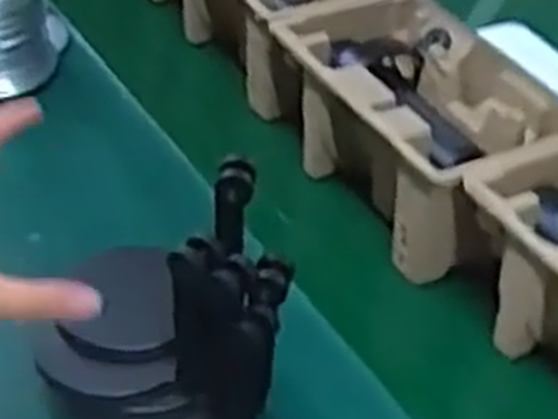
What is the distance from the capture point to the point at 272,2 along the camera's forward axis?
0.895 metres

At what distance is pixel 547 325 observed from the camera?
2.286ft

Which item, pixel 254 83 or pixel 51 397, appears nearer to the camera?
pixel 51 397

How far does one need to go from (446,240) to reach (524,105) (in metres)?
0.122

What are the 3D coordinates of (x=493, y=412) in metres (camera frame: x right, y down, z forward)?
(0.144, 0.137, 0.733)

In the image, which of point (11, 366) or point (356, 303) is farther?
point (356, 303)

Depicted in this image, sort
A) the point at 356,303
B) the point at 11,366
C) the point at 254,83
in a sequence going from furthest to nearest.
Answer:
the point at 254,83 → the point at 356,303 → the point at 11,366

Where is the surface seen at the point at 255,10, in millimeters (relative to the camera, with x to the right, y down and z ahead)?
(-19, -158, 869)

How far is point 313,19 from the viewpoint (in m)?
0.869

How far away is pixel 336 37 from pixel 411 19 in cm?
6.0

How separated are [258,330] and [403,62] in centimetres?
33.0

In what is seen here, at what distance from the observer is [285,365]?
0.683 metres

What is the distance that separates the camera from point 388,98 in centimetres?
75.8

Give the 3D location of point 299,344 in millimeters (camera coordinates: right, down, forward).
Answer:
(13, 87, 695)

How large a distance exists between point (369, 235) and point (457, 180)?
152 millimetres

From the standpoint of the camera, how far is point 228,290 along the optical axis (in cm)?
56.8

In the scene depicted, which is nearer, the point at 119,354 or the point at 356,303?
the point at 119,354

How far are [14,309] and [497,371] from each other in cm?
36.1

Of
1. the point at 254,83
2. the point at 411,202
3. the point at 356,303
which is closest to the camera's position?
the point at 411,202

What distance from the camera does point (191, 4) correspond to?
1.002 metres

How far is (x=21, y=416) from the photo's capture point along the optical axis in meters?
0.639

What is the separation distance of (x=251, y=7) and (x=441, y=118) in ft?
0.628

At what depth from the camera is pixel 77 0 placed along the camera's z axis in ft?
4.079
